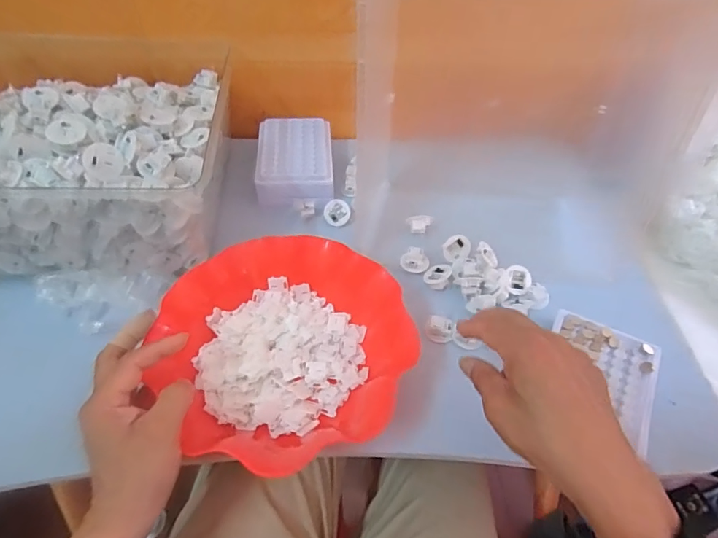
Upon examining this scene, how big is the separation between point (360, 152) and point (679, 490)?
1.028 meters

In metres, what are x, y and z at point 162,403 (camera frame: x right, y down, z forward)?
(-0.145, 0.100, 0.334)

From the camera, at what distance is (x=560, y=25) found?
510 mm

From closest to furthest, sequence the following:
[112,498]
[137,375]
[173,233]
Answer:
[112,498] < [137,375] < [173,233]

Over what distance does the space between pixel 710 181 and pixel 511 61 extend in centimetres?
30.9

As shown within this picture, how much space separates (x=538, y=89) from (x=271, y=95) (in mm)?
360

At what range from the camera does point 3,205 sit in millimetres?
406

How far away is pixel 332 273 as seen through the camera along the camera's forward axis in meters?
0.467

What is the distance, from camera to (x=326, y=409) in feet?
1.348

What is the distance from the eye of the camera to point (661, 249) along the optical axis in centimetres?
58.1

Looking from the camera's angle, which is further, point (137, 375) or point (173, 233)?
point (173, 233)

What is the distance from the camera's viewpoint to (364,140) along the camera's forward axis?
0.544 metres

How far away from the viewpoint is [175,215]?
0.428m

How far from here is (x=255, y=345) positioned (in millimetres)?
430

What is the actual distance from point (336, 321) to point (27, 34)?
548 mm

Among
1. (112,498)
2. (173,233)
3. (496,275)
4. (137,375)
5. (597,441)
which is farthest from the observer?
(496,275)

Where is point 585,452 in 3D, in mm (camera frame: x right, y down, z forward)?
(133, 108, 264)

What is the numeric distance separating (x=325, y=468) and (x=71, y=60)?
2.047ft

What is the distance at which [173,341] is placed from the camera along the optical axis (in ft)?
1.185

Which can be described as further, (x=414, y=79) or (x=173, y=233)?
(x=414, y=79)

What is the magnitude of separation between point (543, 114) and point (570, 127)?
3.5 cm

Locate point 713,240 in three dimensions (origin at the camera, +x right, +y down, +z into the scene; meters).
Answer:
(0.441, -0.036, 0.560)

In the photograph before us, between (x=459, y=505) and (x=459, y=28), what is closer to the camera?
(x=459, y=505)
